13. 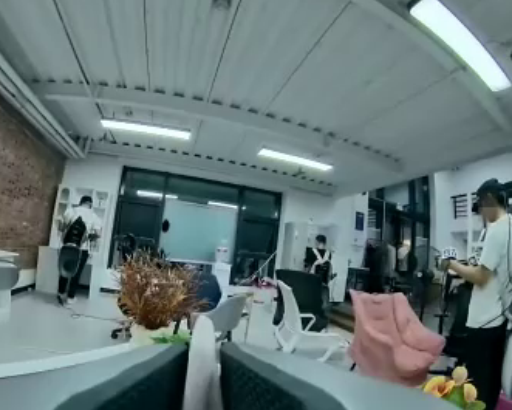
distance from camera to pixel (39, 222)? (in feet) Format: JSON {"estimate_ft": 9}
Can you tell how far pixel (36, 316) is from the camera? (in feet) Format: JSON {"estimate_ft": 6}
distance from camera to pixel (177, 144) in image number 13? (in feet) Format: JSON {"estimate_ft": 13}
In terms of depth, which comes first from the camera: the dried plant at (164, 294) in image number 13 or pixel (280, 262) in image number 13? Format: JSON {"estimate": "dried plant at (164, 294) in image number 13"}
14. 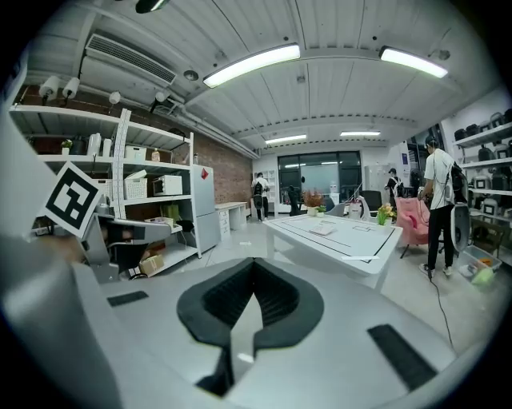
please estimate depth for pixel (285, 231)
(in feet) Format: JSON {"estimate_ft": 2}
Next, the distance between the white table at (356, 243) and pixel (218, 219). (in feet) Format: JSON {"estimate_ft": 7}
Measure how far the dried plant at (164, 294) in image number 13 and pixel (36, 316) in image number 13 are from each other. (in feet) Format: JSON {"estimate_ft": 9}
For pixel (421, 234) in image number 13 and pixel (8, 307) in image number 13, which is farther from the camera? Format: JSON {"estimate": "pixel (421, 234) in image number 13"}
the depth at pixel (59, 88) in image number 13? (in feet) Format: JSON {"estimate_ft": 7}
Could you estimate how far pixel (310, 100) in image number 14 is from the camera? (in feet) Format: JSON {"estimate_ft": 6}
